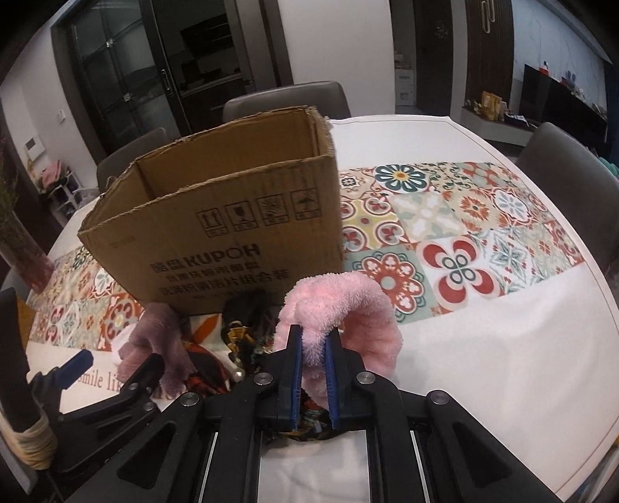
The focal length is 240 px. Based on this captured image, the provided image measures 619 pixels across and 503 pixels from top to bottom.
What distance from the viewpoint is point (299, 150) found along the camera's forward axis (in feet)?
0.891

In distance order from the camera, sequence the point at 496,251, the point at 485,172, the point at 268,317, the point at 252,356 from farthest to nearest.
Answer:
the point at 485,172 > the point at 496,251 > the point at 268,317 > the point at 252,356

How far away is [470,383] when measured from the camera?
16.2cm

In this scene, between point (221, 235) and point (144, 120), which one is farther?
point (144, 120)

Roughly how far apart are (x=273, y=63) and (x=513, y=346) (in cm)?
160.8

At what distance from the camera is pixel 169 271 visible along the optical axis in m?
0.190

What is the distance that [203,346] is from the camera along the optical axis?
23.0 centimetres

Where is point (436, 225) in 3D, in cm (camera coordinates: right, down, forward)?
(17.2, -3.7, 29.7)

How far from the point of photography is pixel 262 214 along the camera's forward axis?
15.7 cm

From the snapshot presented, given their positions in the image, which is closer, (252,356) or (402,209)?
(252,356)

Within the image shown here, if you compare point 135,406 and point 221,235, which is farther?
point 221,235

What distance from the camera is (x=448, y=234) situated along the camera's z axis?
283 millimetres

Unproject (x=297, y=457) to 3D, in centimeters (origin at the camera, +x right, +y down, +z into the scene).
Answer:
(-1.1, 17.1, 14.8)

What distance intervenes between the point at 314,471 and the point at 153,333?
0.194 metres

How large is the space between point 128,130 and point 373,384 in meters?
2.066

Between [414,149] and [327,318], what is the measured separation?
47.7cm

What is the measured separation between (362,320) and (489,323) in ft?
0.576

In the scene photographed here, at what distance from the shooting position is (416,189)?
35.4 centimetres

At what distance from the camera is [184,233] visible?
0.526 feet

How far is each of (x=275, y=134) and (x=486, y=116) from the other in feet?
8.195

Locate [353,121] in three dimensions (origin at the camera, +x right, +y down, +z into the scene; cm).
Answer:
(12.0, -36.1, 59.4)

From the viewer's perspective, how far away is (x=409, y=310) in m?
0.225

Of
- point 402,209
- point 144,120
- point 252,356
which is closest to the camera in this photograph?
point 252,356
